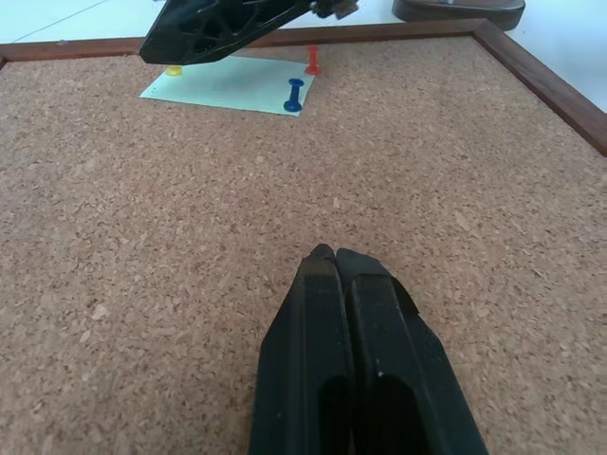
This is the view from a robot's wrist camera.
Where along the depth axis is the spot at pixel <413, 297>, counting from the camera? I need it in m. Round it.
I'd say 0.10 m.
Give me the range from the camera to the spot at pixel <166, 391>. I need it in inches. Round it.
3 in, roughly.
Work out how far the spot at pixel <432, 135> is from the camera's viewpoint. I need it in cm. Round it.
The camera is 15 cm from the spot at pixel <432, 135>.
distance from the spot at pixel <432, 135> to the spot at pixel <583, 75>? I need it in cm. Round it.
~12 cm
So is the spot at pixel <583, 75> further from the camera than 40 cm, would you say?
no
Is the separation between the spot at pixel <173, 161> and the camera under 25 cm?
yes
